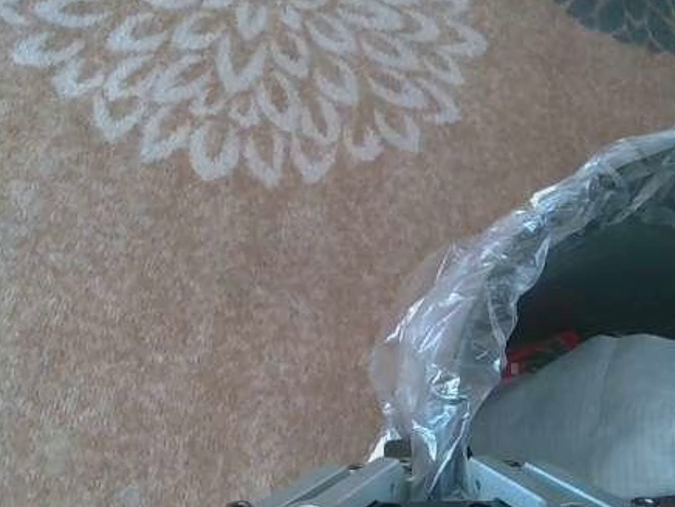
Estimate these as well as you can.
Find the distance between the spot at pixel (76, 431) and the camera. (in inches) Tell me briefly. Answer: The depth of the spot at pixel (76, 431) is 17 in.
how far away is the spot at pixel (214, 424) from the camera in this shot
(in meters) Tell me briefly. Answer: The z-distance from the camera to the spot at pixel (214, 424) is 0.44 m.
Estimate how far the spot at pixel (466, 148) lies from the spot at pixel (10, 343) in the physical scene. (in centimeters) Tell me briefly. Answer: Straight-line distance, the spot at pixel (10, 343) to the spot at pixel (466, 148): 41 cm.
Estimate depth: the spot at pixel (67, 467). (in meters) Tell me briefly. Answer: The spot at pixel (67, 467) appears at a camera distance of 0.41 m.
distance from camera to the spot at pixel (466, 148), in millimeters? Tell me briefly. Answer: The spot at pixel (466, 148) lies at roughly 579 mm from the camera.
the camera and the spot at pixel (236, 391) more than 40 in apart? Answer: No
